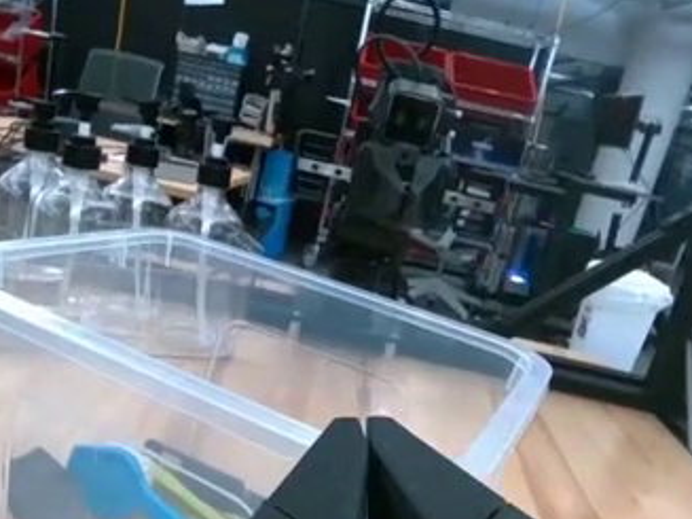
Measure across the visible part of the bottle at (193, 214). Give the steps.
True size ≈ 5.8 cm
Edges: (167, 224), (227, 202)
Size in the image = √((227 - 167)² + (224 - 202)²) = 64 px
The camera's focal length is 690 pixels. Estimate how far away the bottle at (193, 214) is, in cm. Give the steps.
Distance from the camera = focal length · true size / size in the image = 690 · 5.8 / 64 = 62.5 cm
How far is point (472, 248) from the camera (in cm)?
422.6
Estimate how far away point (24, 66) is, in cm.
461.1
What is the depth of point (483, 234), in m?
4.192
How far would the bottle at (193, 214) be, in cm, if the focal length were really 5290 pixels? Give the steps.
Distance from the camera = focal length · true size / size in the image = 5290 · 5.8 / 64 = 479.4 cm
